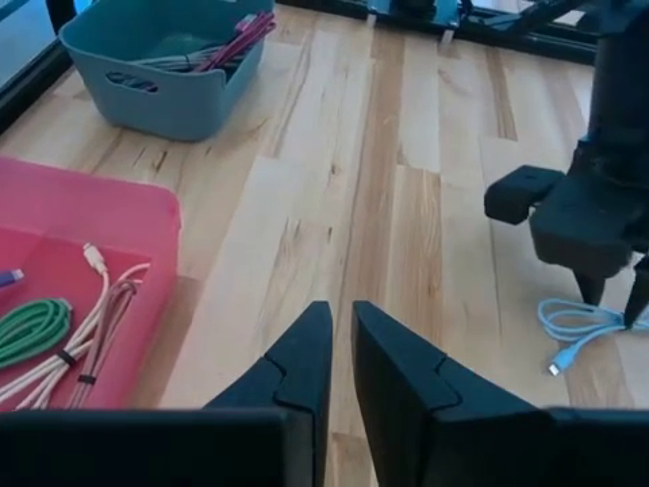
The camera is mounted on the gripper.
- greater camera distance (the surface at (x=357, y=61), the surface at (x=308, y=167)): The surface at (x=357, y=61)
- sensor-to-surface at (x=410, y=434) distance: 2.6 inches
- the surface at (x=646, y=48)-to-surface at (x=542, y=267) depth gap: 5.6 inches
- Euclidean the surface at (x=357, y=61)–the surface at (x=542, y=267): 12.9 inches
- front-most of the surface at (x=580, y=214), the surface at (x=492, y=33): The surface at (x=580, y=214)
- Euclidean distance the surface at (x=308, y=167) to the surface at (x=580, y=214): 9.0 inches
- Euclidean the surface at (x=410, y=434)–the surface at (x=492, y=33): 26.1 inches
